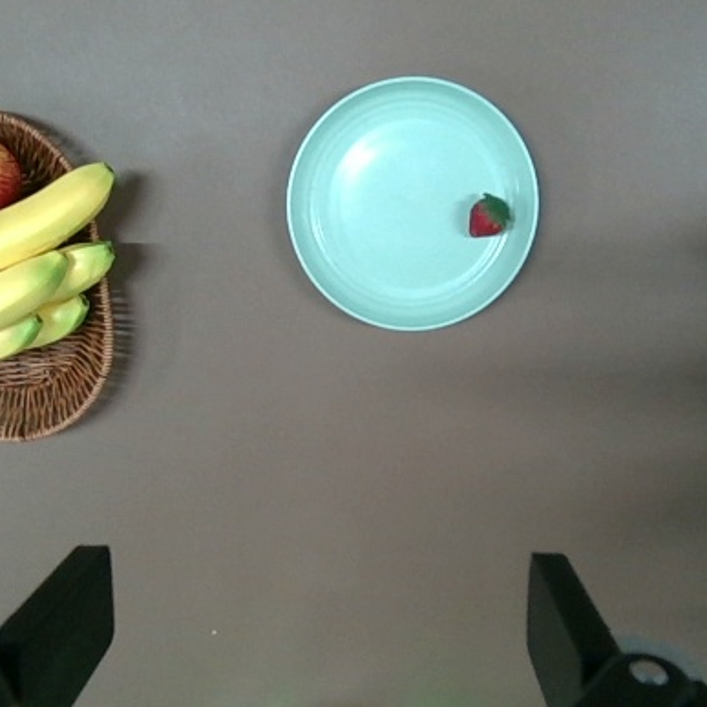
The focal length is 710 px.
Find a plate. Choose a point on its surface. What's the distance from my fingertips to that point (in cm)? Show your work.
Where the fingertips would meet: pixel (321, 593), depth ≈ 16.4 cm
Plate: pixel (390, 170), depth ≈ 57.0 cm
Ahead = object depth - fingertip depth = 57.0 - 16.4 = 40.6 cm
Right of the fingertips ≈ 3.0 cm
Down from the fingertips ≈ -18.7 cm
Distance = √(ahead² + right² + down²) = √(40.6² + 3.0² + (-18.7)²) = 44.8 cm
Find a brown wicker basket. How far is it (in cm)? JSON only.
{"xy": [21, 399], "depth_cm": 62.1}
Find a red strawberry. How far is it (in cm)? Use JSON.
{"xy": [492, 212], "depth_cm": 55.5}
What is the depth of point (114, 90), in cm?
57.1
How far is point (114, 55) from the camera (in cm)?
56.5
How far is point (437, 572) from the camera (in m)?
0.653
